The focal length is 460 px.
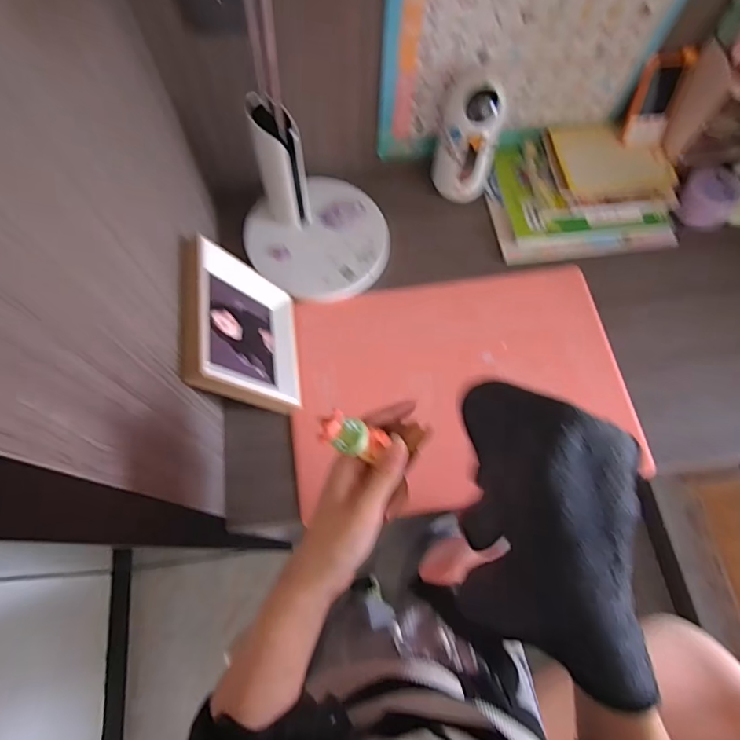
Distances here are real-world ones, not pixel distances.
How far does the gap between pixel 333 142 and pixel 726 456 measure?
0.957m

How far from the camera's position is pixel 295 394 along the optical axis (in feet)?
2.031

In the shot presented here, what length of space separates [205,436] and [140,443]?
0.561 feet

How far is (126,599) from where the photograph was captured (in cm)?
115.5

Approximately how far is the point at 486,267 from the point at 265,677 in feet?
1.947

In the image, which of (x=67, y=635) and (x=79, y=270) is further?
(x=67, y=635)

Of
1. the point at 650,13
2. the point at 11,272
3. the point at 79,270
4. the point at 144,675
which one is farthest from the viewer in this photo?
the point at 144,675

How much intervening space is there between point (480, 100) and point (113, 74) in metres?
0.443

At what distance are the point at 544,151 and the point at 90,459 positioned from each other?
75.8 centimetres

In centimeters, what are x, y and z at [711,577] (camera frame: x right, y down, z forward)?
(76.3, 46.4, 103.4)

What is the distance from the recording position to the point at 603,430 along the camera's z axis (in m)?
0.296

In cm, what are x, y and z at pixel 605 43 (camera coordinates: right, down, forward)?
(31.7, -44.0, 62.4)

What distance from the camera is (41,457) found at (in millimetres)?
248

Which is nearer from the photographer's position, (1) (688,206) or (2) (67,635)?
(1) (688,206)

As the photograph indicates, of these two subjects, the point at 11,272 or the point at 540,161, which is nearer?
the point at 11,272

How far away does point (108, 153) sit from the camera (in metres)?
0.372

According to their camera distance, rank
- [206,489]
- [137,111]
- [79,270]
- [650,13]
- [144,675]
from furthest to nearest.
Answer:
1. [144,675]
2. [650,13]
3. [206,489]
4. [137,111]
5. [79,270]

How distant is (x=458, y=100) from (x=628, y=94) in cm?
27.8

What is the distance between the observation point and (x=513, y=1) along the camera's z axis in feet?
1.830

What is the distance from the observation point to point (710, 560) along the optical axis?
3.390 feet

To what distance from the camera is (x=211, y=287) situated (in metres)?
0.557

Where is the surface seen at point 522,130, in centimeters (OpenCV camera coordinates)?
(25.0, -39.2, 75.8)

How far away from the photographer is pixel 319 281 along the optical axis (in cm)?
68.5
